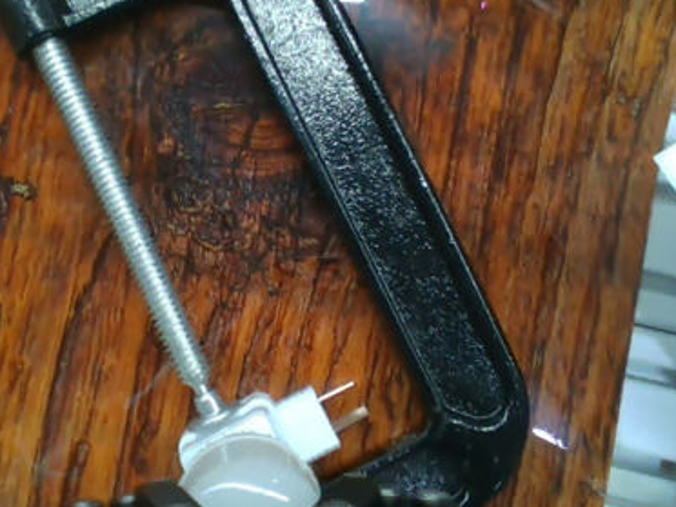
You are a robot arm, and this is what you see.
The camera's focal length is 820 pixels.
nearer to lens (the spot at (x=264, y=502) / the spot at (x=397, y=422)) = The spot at (x=264, y=502)
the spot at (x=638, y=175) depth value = 0.38 m
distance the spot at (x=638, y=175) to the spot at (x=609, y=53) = 0.06 m
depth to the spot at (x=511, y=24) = 0.37 m
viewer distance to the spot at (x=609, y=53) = 0.38 m
